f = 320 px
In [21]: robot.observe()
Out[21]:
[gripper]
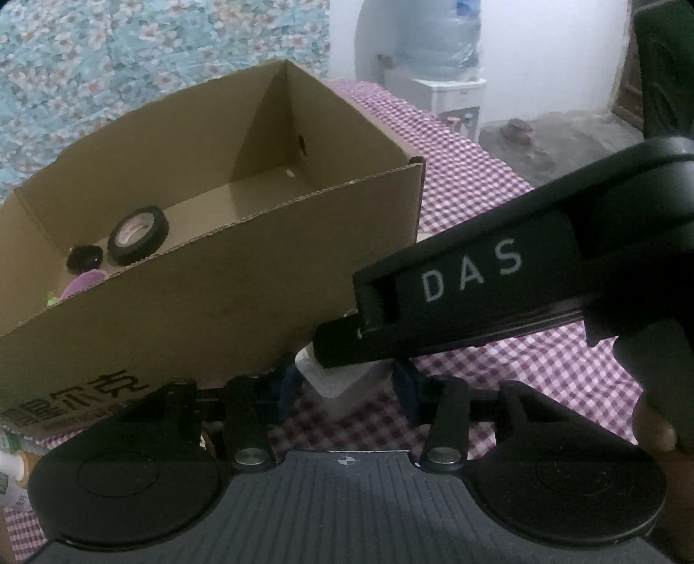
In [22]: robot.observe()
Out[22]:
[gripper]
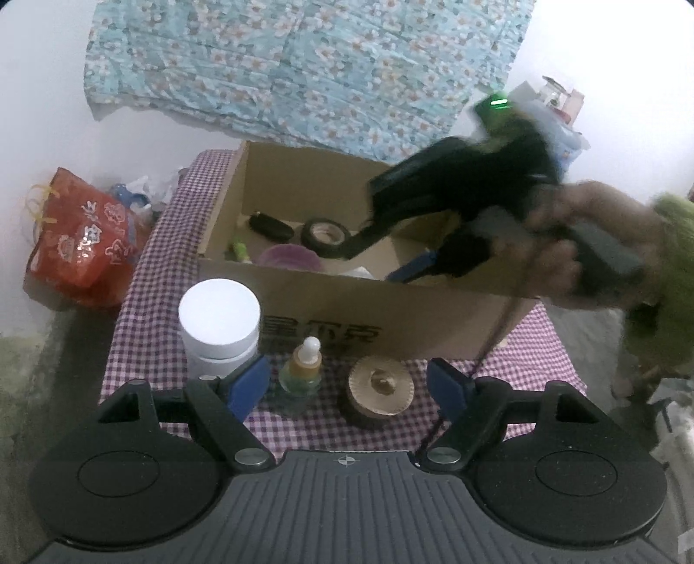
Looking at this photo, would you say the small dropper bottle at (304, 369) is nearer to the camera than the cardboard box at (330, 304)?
Yes.
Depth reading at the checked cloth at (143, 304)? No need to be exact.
273 mm.
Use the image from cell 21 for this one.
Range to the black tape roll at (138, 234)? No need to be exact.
250 mm.
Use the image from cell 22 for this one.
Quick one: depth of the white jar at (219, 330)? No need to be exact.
171 mm.
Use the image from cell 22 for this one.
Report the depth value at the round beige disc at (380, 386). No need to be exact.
247 mm.
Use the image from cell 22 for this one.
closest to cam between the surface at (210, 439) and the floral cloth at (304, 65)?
The surface at (210, 439).
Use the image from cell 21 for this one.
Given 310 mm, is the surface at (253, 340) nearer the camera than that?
Yes.
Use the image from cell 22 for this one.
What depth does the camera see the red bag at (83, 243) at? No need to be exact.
515 mm.
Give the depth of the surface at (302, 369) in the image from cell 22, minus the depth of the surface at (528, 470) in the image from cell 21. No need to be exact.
151 mm.
